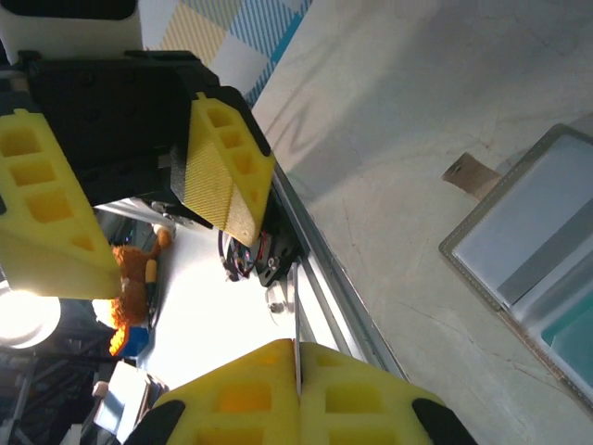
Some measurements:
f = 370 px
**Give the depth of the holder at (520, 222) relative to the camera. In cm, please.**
approx. 21.2 cm

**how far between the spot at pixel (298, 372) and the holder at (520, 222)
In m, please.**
approx. 0.196 m

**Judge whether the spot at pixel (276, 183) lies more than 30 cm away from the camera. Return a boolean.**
true

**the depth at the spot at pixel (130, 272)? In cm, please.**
approx. 73.9 cm

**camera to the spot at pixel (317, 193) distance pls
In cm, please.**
approx. 39.8 cm

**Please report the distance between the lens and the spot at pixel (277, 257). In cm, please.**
approx. 40.5 cm

